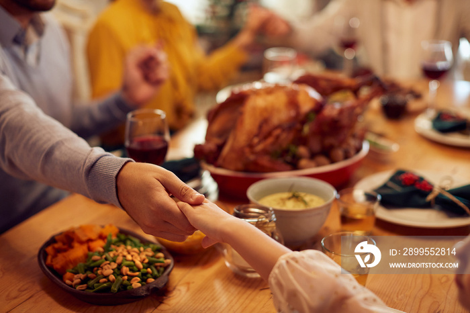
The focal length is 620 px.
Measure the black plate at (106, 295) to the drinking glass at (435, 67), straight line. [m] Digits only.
1.1

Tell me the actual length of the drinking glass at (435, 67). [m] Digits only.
0.2

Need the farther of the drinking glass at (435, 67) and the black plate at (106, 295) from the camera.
drinking glass

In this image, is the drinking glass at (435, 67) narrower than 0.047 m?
No.

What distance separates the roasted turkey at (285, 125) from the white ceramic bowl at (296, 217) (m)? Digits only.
0.3

